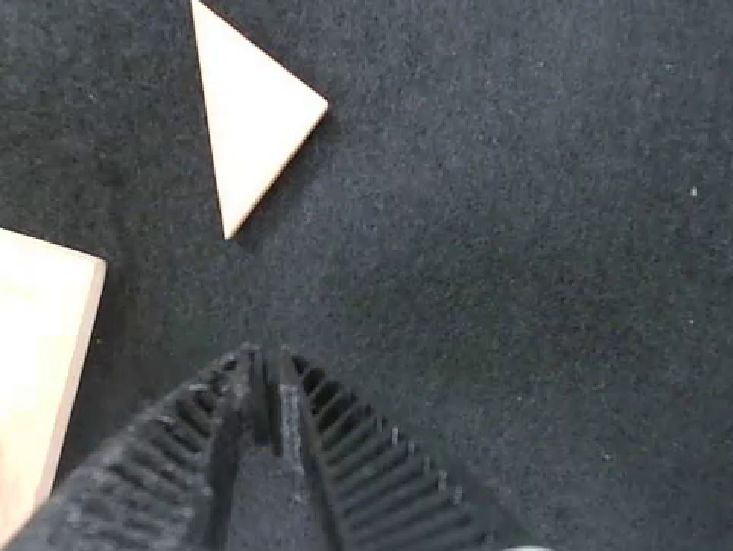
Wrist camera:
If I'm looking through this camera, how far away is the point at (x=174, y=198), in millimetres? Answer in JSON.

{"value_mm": 146}

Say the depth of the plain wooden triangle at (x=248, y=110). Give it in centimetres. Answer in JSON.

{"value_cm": 14}

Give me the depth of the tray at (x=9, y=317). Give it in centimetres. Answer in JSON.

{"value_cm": 14}

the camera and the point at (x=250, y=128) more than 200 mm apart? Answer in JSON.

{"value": false}

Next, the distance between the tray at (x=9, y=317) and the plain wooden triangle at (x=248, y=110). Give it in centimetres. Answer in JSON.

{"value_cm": 7}

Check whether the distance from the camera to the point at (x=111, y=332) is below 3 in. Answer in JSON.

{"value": false}

